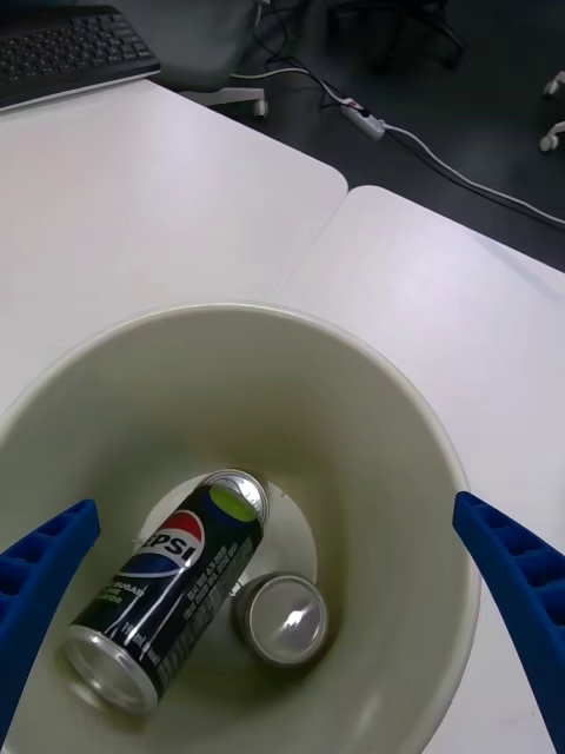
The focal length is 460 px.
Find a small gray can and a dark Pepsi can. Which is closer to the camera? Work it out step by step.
Small gray can: pixel (279, 617), depth ~ 27.4 cm
Dark Pepsi can: pixel (171, 594), depth ~ 23.0 cm
Comparison: 23.0 < 27.4
Closer: dark Pepsi can
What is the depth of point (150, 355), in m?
0.236
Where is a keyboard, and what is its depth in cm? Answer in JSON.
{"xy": [72, 48], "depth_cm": 63.2}
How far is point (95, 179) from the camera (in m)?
0.557
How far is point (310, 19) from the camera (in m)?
2.215
